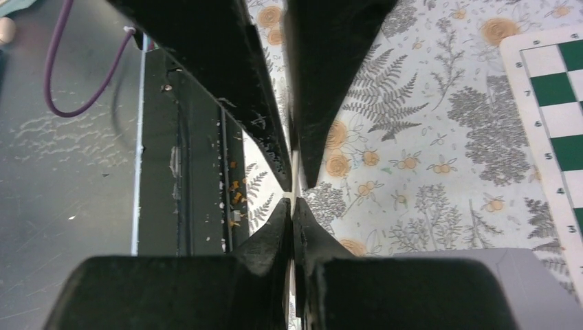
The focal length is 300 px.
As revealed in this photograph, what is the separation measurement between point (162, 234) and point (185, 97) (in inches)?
7.67

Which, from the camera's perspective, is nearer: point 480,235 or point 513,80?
point 480,235

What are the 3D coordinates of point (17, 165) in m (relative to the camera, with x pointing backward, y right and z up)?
(-0.468, -0.440, 0.005)

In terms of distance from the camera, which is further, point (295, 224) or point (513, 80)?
point (513, 80)

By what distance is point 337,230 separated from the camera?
1.091 feet

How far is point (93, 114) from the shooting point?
1.520 ft

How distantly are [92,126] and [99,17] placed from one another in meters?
0.225

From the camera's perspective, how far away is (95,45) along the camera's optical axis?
0.513m

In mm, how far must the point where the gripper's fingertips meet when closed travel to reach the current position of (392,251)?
207

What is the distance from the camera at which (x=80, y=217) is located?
41.2 cm

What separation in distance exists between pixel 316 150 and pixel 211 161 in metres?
0.316

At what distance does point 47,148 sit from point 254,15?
386mm

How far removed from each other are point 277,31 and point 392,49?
0.545 feet

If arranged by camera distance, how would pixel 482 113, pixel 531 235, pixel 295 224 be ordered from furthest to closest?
pixel 482 113, pixel 531 235, pixel 295 224

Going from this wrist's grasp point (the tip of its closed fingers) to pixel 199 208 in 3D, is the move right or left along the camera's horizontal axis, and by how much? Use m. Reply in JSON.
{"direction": "left", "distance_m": 0.120}

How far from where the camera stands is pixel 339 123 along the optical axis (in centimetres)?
36.9

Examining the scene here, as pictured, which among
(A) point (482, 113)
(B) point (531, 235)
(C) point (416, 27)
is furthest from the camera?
(C) point (416, 27)

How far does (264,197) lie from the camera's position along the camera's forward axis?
1.189 feet

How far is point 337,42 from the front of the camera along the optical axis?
0.204 ft

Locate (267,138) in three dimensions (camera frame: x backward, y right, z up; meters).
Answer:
(-0.090, -0.008, 0.009)

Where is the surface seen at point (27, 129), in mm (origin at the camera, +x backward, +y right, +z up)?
(-487, -443, 64)

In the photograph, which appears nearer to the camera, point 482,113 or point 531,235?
point 531,235

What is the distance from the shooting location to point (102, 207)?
409 millimetres

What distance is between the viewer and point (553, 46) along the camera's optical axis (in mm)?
336

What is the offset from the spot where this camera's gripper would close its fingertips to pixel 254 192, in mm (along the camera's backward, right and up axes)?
(-218, -49, -11)

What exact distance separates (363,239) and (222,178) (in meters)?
0.190

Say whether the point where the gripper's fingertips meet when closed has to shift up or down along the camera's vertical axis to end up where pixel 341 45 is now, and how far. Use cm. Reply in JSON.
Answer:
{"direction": "up", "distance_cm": 4.4}
